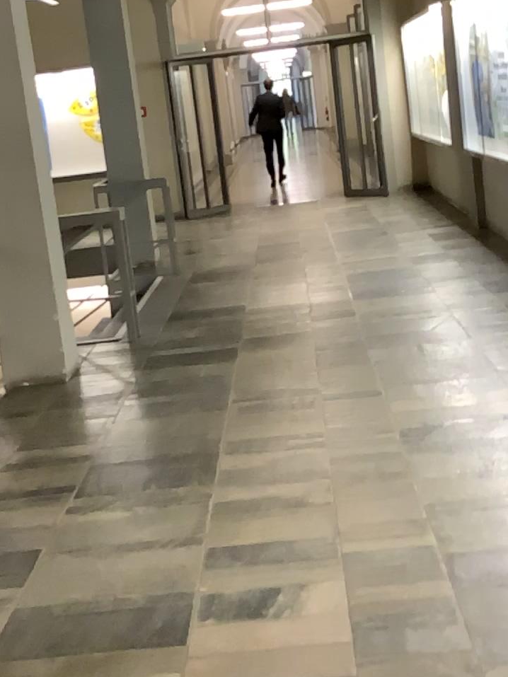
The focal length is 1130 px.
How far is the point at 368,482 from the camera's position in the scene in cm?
427

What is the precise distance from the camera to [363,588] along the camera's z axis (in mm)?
3390

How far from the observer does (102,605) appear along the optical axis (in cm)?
348

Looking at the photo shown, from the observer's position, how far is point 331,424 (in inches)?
197

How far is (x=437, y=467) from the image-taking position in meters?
4.36

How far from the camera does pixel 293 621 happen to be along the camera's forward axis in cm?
323

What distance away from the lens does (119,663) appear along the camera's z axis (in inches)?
122
